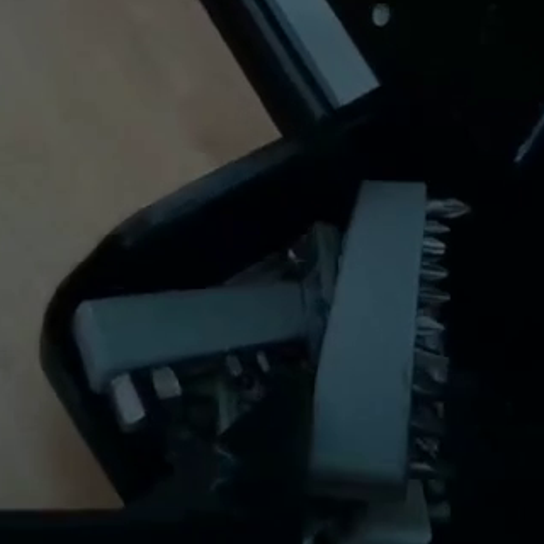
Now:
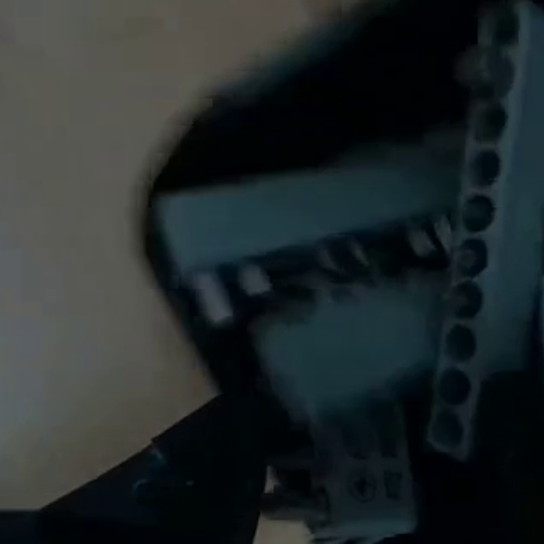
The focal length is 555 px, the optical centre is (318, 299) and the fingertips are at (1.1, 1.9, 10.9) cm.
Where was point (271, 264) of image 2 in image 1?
[180, 370]
